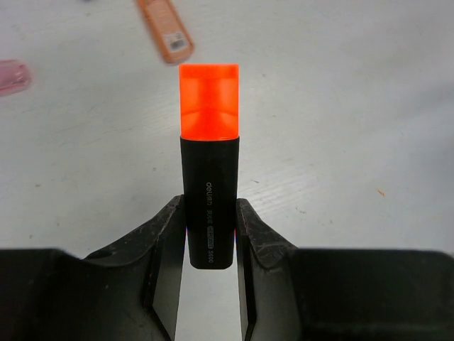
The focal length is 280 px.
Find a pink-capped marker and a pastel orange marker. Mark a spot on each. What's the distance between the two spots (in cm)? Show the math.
Pink-capped marker: at (15, 74), depth ≈ 21.2 cm
Pastel orange marker: at (208, 87), depth ≈ 11.7 cm
Gap across the image ≈ 15.9 cm
Depth gap = 21.2 - 11.7 = 9.5 cm
Straight-line distance = √(gap across the image² + depth gap²) = √(15.9² + 9.5²) = 18.5 cm
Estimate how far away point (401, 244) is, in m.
0.298
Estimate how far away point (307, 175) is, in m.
0.273
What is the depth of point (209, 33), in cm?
24.7
